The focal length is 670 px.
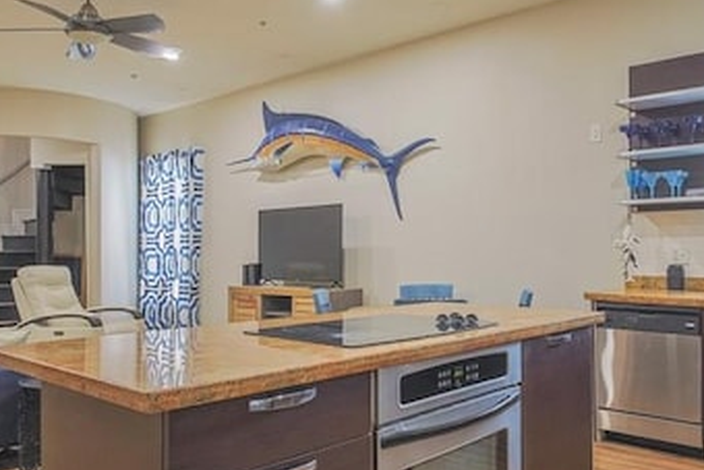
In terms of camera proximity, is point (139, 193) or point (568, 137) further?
point (139, 193)

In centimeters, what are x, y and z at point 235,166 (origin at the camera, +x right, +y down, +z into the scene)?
(-127, -75, 758)

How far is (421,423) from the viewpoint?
6.12 ft

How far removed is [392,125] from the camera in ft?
19.3

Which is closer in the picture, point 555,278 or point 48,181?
point 555,278

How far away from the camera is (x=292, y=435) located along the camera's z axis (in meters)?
1.55

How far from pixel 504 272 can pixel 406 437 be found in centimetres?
335

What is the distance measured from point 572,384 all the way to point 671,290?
1.79 metres

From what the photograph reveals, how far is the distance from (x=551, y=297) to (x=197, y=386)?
3.77 meters

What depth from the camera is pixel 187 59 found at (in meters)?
6.38

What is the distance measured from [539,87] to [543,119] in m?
0.23

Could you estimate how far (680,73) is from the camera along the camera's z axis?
397cm

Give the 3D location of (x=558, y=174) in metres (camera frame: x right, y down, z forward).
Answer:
(1.47, -0.43, 4.65)

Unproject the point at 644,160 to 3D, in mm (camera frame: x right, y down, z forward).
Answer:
(1892, -480, 4162)

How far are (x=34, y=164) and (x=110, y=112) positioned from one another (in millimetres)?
2246

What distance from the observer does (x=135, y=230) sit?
8.82m

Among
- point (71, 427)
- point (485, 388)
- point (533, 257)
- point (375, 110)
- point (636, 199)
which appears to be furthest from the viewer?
point (375, 110)

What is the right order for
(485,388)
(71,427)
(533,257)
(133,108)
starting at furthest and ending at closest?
(133,108) → (533,257) → (485,388) → (71,427)

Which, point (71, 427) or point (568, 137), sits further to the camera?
point (568, 137)

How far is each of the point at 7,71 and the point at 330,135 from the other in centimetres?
339

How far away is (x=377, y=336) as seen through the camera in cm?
199

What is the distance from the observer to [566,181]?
181 inches

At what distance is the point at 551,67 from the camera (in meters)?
4.70
